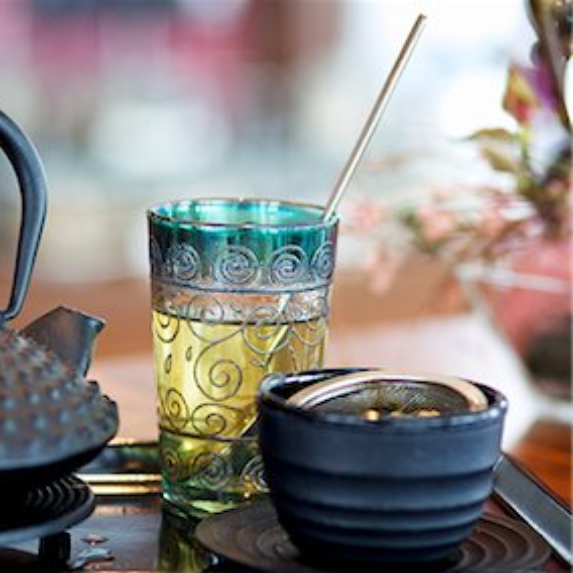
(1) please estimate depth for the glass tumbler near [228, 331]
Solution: 35.4 inches
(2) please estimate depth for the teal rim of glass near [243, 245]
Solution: 34.9 inches
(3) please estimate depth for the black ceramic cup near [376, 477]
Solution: 31.4 inches
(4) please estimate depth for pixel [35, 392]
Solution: 32.0 inches
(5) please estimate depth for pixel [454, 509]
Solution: 31.9 inches
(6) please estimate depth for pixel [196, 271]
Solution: 35.3 inches
